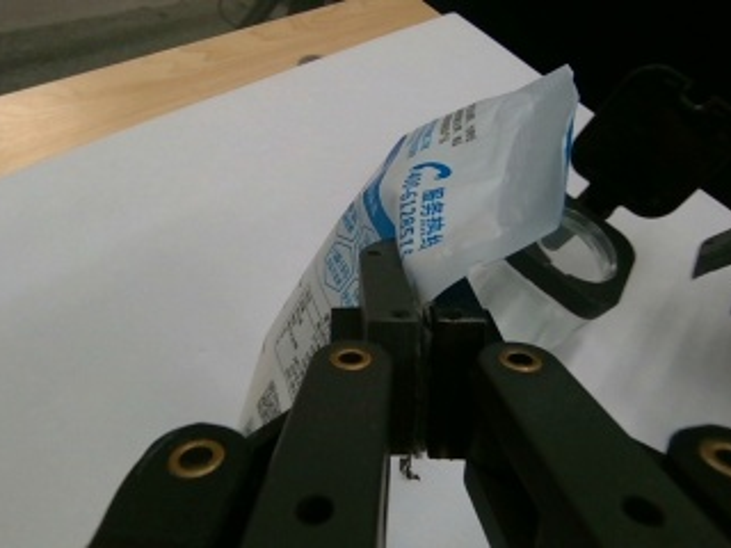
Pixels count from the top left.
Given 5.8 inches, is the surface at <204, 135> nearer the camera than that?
no
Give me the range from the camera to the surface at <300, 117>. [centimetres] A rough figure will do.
40 centimetres
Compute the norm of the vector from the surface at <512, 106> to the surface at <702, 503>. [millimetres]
82 millimetres
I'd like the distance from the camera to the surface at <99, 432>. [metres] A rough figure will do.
0.23 metres
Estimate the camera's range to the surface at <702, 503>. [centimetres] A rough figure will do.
5 centimetres
